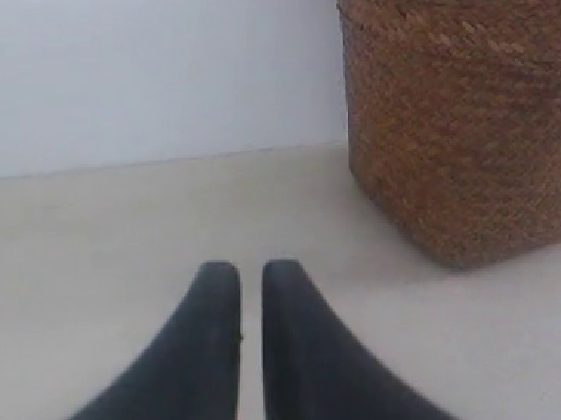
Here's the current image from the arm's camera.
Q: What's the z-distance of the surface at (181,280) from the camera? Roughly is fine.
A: 0.55 m
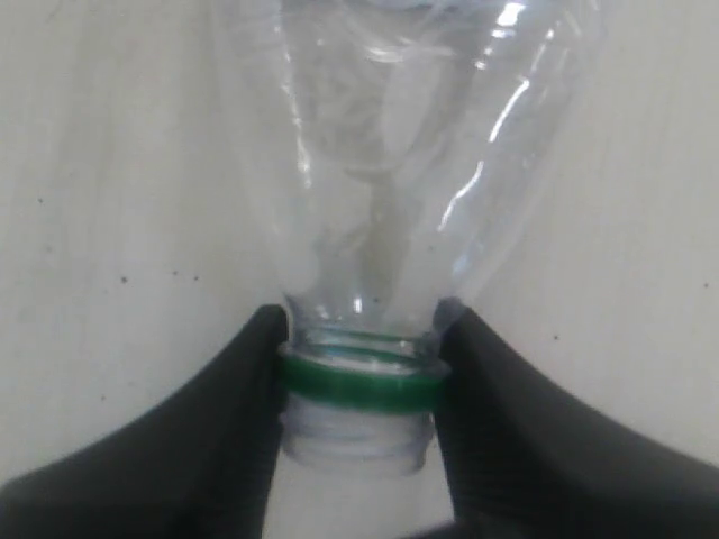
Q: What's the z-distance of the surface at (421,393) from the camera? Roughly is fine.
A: 0.10 m
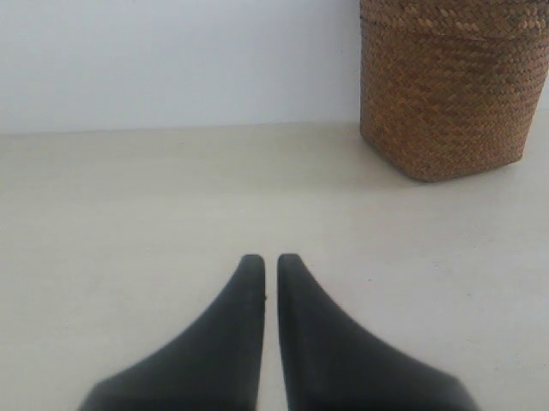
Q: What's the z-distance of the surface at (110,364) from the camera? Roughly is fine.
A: 0.31 m
